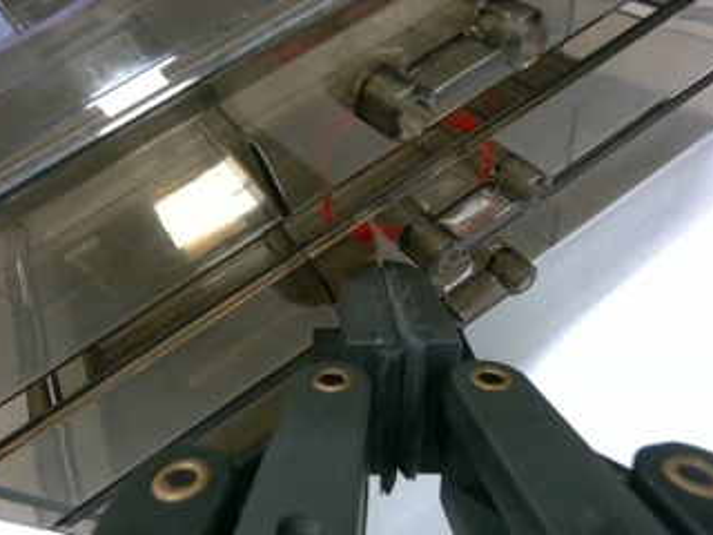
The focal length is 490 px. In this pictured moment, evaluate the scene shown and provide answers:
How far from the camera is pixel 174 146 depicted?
0.071 m

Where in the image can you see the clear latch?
(464,228)

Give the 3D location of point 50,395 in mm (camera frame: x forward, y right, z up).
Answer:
(86, -56, -23)

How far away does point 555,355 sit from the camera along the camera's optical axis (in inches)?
5.49

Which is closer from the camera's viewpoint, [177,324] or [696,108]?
[177,324]

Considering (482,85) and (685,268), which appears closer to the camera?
(482,85)

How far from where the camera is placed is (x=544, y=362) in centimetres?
13.9

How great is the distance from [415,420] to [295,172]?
47 millimetres

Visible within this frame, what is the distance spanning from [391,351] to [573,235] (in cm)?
11.1

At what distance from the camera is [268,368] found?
0.099 metres

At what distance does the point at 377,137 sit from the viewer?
0.091m

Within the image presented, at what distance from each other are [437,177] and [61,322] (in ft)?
0.262

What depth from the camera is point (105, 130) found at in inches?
2.55

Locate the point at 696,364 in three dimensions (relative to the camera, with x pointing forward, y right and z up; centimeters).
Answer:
(13.0, 9.0, -2.6)

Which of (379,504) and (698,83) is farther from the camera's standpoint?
(698,83)

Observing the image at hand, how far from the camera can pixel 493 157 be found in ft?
0.378

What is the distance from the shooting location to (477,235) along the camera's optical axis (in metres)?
0.101

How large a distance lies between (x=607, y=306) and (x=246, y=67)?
125 mm
